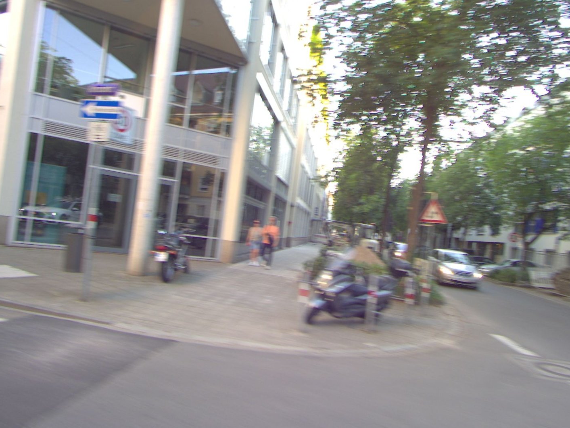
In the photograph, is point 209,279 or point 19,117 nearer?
point 209,279

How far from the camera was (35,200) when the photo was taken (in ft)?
36.5

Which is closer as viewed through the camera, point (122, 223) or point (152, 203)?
point (152, 203)

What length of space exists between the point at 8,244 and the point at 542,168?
24.7m

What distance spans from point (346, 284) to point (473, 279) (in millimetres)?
12955

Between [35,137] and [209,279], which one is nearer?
[209,279]

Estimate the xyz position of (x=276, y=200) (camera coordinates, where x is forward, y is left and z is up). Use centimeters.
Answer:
(2244, 48, 75)

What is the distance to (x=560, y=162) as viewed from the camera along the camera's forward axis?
2535 cm

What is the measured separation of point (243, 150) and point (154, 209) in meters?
5.03

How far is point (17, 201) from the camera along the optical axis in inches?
430

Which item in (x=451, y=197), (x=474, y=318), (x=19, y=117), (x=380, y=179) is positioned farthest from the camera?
(x=451, y=197)

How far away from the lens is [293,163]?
2614 centimetres

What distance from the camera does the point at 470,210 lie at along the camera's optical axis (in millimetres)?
35030

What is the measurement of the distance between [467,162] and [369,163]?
1961cm

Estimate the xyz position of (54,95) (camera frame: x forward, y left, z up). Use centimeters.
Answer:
(1121, 631, 311)

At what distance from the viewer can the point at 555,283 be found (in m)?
22.7

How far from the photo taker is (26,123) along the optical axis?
10965mm

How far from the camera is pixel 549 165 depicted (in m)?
21.8

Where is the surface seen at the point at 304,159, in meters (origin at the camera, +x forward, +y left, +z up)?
(31.99, -1.58, 4.20)

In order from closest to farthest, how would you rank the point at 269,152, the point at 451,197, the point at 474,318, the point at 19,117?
the point at 474,318 → the point at 19,117 → the point at 269,152 → the point at 451,197

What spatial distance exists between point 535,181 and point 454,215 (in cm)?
964

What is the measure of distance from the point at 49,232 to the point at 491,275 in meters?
25.3

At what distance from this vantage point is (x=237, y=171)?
44.2 ft
